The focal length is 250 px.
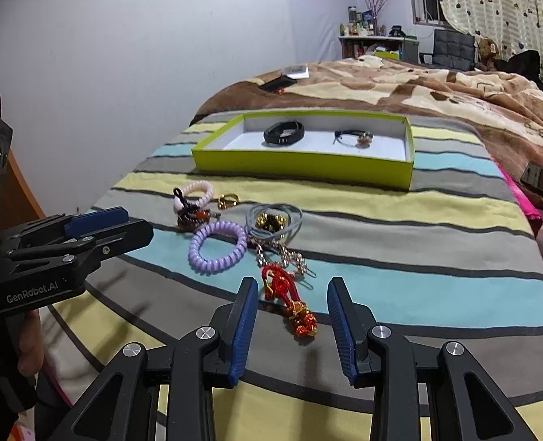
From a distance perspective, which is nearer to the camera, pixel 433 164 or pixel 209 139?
pixel 433 164

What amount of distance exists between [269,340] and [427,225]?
160 mm

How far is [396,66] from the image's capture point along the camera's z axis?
1.186m

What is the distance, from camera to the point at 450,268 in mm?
150

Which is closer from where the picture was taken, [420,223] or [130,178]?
[420,223]

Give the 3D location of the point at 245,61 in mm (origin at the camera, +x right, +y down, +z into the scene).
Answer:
(-217, -1187, 1590)

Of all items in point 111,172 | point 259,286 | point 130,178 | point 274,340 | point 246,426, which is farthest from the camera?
point 111,172

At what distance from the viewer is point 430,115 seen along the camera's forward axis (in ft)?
1.775

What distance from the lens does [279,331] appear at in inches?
5.76

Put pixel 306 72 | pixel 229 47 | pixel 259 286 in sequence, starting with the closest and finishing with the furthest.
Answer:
pixel 259 286
pixel 306 72
pixel 229 47

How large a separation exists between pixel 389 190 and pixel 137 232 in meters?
0.228

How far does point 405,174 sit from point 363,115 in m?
0.163

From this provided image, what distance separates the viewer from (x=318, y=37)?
1.885 m

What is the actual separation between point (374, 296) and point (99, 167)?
5.380 feet

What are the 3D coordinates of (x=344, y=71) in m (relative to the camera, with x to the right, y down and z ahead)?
(0.329, -0.707, 0.996)

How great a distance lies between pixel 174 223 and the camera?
0.255 meters

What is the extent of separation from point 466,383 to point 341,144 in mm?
319

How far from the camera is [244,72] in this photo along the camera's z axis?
1.634 m

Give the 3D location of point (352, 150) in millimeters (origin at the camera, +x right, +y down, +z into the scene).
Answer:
(104, -91, 303)

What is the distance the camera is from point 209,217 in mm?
239

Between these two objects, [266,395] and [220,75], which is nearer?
[266,395]

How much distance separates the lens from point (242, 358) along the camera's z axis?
0.076m

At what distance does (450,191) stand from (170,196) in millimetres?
328
